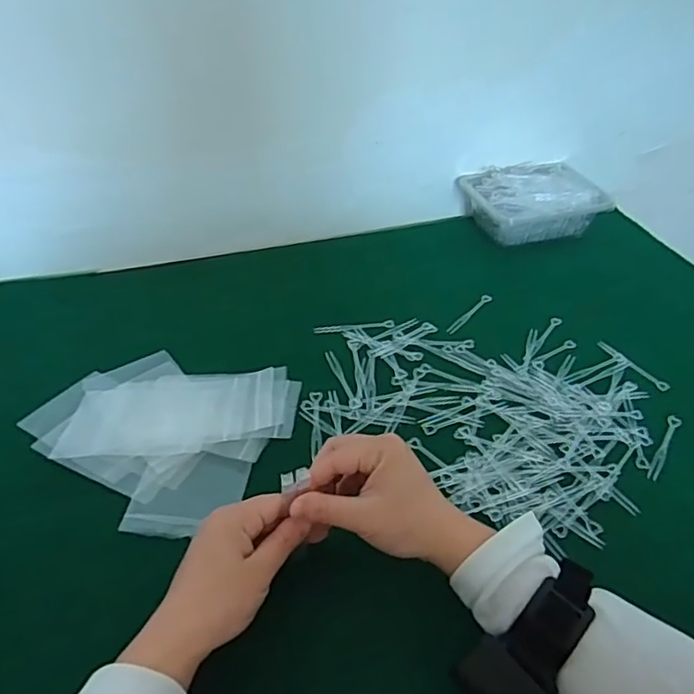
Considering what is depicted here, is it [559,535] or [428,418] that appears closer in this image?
[559,535]

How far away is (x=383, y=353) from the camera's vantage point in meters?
0.60

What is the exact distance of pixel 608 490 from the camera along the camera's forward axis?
469 millimetres

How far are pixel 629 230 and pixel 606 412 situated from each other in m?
0.37

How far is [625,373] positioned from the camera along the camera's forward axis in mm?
579

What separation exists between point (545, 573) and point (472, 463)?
0.470 feet

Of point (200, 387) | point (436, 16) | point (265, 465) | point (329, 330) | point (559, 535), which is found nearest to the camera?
point (559, 535)

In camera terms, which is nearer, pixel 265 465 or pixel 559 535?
pixel 559 535

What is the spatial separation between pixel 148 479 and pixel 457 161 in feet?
1.83

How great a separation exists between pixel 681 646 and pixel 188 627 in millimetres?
292

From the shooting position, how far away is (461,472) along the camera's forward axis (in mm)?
488

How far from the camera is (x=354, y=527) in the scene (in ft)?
1.27

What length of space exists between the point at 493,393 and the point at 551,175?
14.58 inches

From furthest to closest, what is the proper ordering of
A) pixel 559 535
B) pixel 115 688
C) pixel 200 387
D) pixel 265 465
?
pixel 200 387 > pixel 265 465 > pixel 559 535 > pixel 115 688

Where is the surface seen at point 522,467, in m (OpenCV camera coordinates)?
(0.150, 0.103, 0.491)

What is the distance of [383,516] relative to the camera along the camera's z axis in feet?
1.25

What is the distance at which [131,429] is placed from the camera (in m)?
0.52

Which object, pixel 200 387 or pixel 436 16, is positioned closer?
pixel 200 387

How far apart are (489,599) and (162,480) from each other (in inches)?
10.74

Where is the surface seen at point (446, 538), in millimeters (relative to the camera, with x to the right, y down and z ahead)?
(65, 125, 379)

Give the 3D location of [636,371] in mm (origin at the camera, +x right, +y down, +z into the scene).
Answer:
(297, 26, 580)

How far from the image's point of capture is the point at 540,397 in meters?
0.55

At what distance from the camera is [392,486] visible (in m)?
0.39
